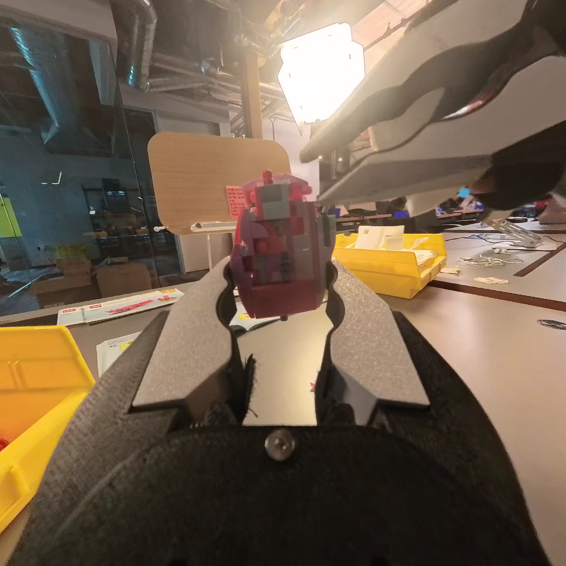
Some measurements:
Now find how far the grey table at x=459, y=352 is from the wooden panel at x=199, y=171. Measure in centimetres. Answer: 60.4
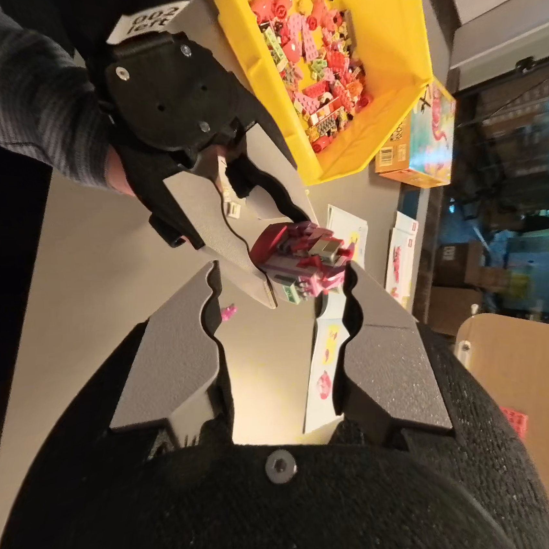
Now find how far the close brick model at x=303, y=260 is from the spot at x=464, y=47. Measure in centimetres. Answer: 385.3
